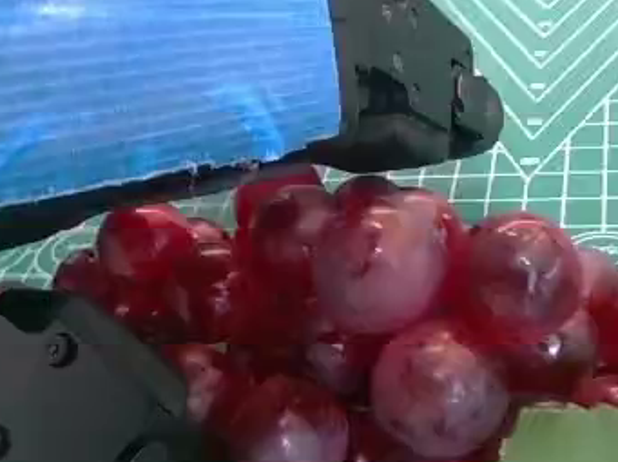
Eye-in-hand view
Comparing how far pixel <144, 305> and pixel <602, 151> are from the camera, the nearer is pixel <144, 305>.
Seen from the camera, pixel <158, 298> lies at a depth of 121 mm.
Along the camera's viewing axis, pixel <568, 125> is 205 mm out.
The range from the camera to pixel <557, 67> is 226 mm.
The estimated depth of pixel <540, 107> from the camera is 214 mm.
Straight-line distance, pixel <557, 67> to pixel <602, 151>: 44 mm.
